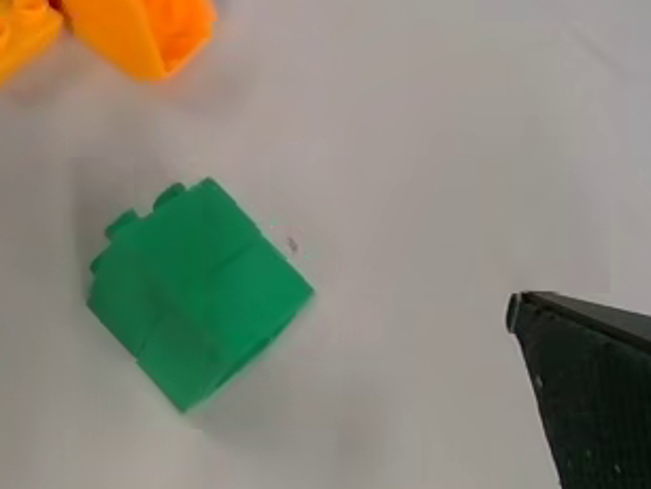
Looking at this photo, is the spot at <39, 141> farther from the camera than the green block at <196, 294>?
Yes

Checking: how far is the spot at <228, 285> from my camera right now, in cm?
Roughly 19.6 centimetres

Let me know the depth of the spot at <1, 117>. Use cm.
Roughly 23.3 centimetres

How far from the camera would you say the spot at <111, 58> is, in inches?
Roughly 10.0 inches

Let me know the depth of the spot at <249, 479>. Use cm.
Roughly 21.1 centimetres

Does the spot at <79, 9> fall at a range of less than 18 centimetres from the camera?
No

